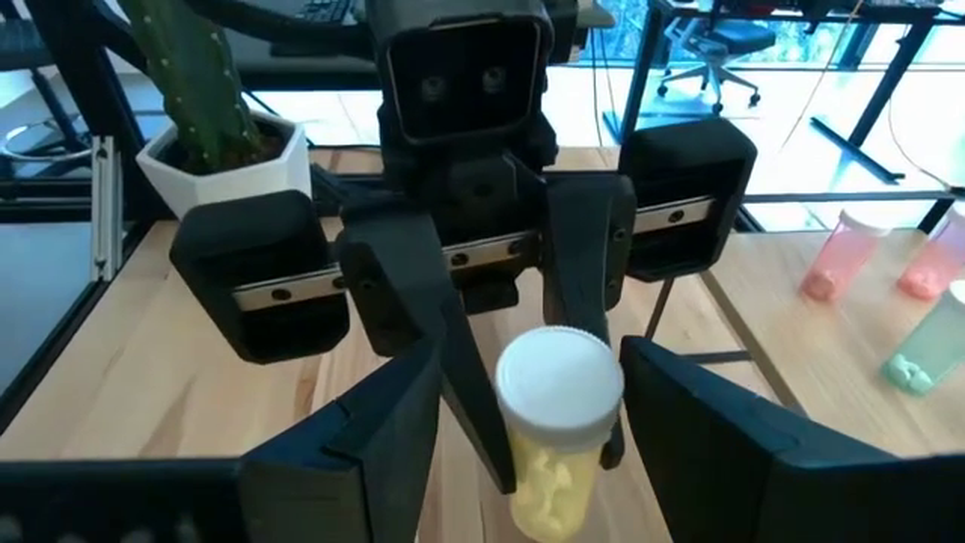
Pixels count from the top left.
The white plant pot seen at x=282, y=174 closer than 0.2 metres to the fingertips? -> No
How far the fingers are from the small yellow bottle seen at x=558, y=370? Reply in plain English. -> From the fingertips, the distance to the small yellow bottle seen at x=558, y=370 comes to 11 millimetres.
